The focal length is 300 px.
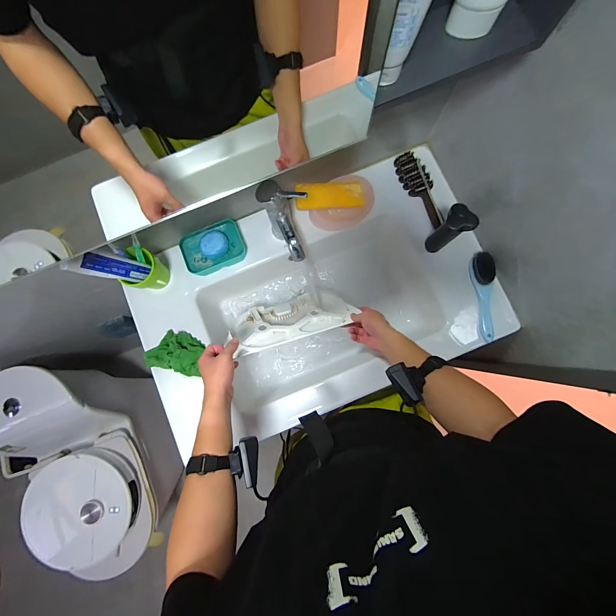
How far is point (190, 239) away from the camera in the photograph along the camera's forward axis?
680 millimetres

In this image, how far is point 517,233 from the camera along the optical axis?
22.61 inches

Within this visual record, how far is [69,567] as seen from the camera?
0.902 metres

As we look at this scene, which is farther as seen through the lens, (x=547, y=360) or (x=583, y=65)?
(x=547, y=360)

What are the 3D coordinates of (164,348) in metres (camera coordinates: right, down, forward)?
(-0.311, 0.089, 0.657)

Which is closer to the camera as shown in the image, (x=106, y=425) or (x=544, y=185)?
(x=544, y=185)

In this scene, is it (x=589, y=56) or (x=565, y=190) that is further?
(x=565, y=190)

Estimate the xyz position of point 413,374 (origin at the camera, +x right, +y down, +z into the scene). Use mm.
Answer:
(179, 112, 512)

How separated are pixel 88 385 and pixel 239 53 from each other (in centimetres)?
104.4

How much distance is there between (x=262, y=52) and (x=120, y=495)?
1.213 m

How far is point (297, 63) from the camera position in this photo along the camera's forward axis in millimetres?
601

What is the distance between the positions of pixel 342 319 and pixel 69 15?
691mm

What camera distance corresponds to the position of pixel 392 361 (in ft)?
1.941

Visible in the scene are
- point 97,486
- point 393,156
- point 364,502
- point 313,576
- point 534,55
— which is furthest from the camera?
point 97,486

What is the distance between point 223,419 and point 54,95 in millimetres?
606

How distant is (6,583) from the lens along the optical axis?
1263 mm

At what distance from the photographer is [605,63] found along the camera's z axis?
34.4 cm

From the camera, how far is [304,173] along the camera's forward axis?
694mm

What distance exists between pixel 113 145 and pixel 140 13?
0.205 meters

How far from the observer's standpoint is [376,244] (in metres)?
0.781

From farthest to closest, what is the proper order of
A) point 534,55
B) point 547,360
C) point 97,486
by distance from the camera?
point 97,486, point 547,360, point 534,55

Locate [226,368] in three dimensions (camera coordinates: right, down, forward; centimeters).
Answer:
(-14.2, 10.5, 53.1)

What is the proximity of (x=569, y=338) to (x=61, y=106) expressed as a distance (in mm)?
991
